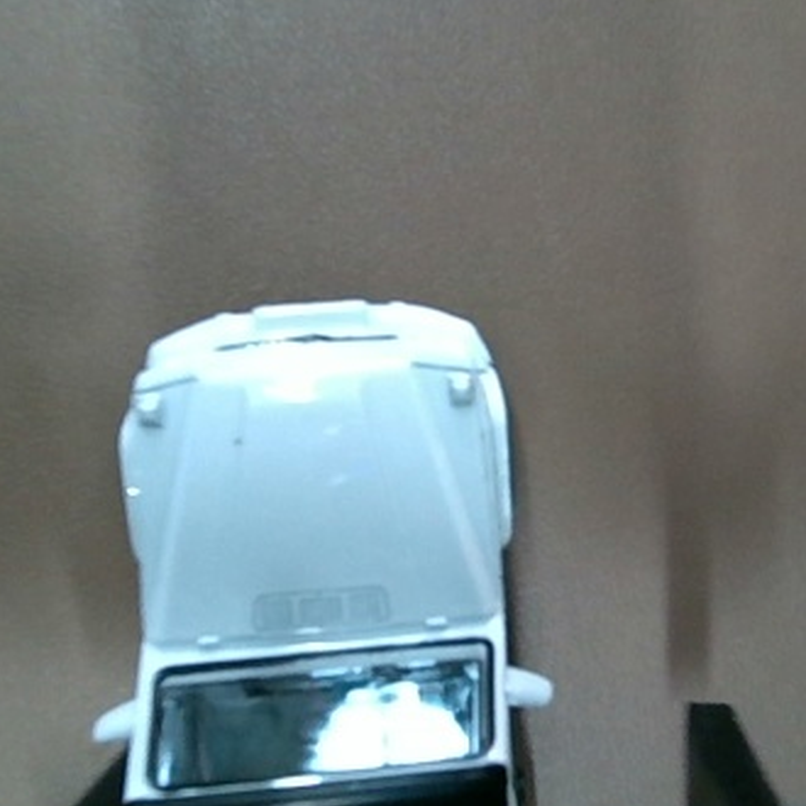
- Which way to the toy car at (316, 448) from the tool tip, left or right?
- Left
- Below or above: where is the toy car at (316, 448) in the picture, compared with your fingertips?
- Above
